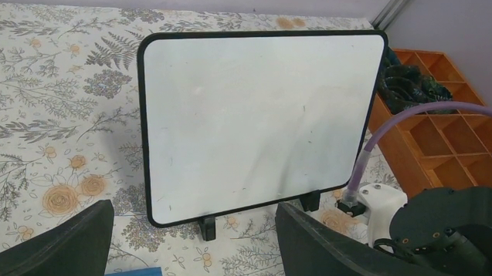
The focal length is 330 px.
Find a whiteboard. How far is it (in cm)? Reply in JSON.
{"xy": [257, 97], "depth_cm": 35.6}
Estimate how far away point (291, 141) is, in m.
0.400
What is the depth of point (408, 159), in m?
0.524
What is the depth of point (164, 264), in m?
0.384
